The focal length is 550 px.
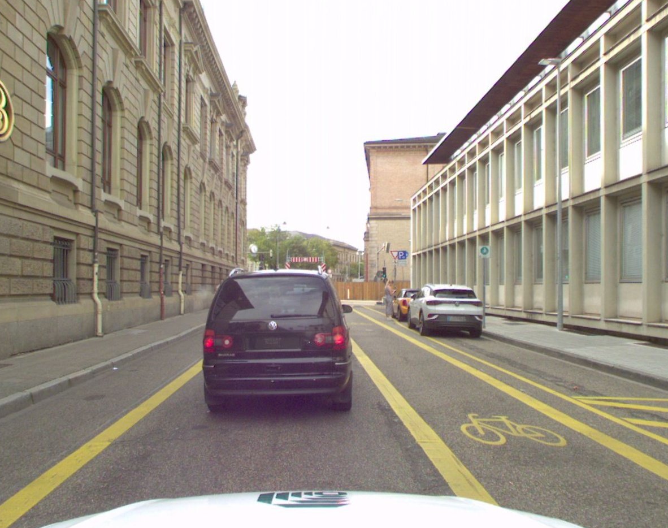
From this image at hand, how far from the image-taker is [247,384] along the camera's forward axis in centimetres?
586

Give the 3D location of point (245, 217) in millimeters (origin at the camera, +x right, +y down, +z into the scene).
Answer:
(-8687, -4283, 52097)

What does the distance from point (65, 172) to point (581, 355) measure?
1316 centimetres

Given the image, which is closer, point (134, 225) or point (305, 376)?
point (305, 376)

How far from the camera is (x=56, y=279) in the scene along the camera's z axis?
12898 mm

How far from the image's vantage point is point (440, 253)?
35585 mm

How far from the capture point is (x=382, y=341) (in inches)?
593

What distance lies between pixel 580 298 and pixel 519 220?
540cm

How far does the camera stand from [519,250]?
23.6 m

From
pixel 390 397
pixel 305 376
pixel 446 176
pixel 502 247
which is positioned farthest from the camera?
pixel 446 176

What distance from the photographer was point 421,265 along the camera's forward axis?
41.4 m

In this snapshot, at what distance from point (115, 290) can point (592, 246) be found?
15.1 meters

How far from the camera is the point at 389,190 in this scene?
65.5 m

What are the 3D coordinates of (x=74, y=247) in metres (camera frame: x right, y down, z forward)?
(-6.81, -0.41, 13.82)

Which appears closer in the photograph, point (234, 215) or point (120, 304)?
point (120, 304)

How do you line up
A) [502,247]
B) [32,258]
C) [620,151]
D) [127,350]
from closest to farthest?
[32,258] → [127,350] → [620,151] → [502,247]

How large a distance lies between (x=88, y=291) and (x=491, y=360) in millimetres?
10345

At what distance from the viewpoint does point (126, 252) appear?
694 inches

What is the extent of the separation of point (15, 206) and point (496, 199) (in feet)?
67.8

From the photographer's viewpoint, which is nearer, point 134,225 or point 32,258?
point 32,258

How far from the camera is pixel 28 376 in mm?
8337

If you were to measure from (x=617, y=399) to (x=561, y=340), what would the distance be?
23.9 ft

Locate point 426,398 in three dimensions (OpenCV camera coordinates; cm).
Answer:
(121, 179, 744)
